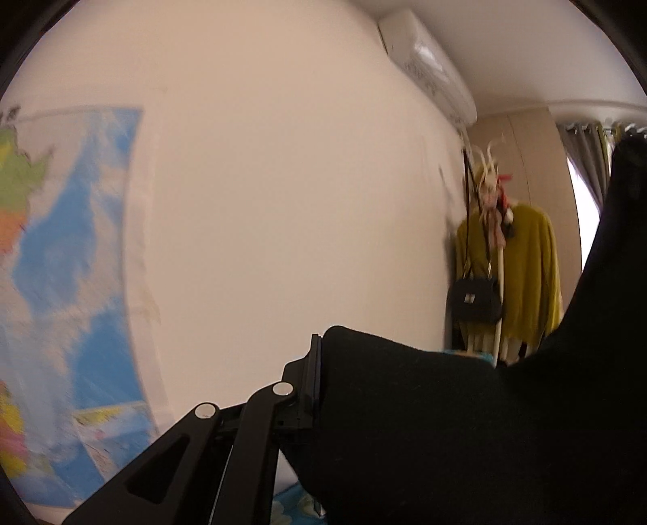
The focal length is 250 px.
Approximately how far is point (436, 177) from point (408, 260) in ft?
1.380

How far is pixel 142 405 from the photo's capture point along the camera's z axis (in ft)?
0.736

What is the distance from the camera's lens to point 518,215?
0.639 m

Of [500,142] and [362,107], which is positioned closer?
[362,107]

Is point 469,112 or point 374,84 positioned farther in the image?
point 469,112

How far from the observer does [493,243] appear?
0.678m

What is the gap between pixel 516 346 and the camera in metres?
0.672

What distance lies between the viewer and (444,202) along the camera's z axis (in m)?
0.855

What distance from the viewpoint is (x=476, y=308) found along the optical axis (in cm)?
74.6

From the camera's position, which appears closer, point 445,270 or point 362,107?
point 362,107

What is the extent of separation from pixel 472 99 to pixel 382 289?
4.353 ft

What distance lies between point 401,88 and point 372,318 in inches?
34.05

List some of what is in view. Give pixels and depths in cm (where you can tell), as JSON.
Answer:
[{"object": "black bag", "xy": [474, 299], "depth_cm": 74.9}, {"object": "large black garment", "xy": [464, 424]}]

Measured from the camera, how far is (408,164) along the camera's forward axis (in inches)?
26.90

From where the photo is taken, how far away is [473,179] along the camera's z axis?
2.578 feet

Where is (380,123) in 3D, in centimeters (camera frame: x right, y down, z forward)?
(15.9, -42.8, 59.6)

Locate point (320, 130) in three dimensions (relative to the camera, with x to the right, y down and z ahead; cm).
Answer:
(-0.7, -29.7, 45.0)

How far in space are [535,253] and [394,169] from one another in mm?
548
